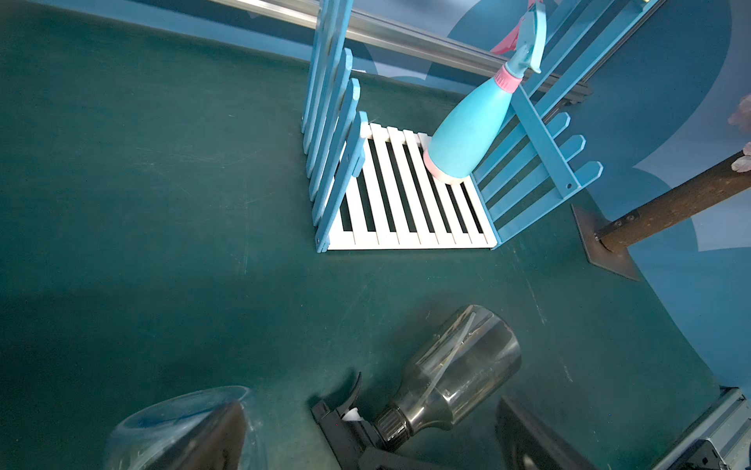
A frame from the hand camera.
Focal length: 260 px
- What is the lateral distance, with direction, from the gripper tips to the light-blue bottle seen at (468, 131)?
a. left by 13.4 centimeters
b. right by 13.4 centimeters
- b
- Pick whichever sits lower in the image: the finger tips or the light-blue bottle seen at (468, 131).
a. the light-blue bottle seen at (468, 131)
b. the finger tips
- b
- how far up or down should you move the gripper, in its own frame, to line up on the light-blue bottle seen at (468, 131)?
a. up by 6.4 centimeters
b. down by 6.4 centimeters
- a
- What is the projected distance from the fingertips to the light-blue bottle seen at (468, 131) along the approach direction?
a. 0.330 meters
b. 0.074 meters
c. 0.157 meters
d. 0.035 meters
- a
